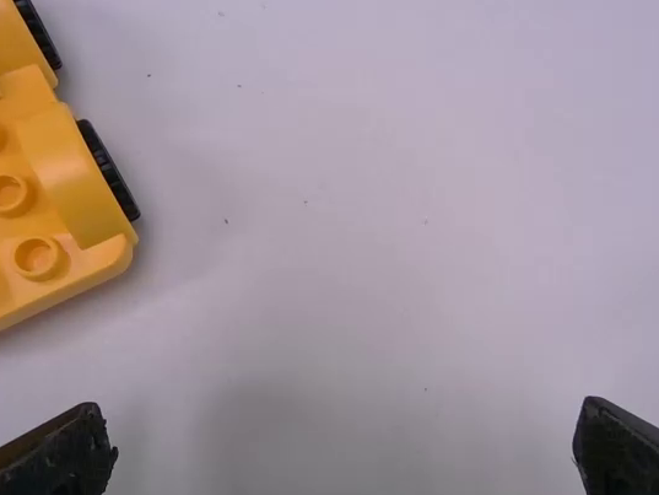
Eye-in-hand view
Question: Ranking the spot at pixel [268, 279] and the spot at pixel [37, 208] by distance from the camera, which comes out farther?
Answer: The spot at pixel [268, 279]

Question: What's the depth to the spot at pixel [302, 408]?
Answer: 123 mm

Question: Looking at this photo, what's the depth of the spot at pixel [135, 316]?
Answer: 122 mm

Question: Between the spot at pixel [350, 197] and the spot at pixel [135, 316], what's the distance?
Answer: 67 mm

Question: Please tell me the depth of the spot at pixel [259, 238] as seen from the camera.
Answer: 133 mm

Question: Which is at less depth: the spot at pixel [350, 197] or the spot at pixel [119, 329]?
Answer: The spot at pixel [119, 329]

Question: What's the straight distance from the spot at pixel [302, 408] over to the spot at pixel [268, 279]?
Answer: 35 mm

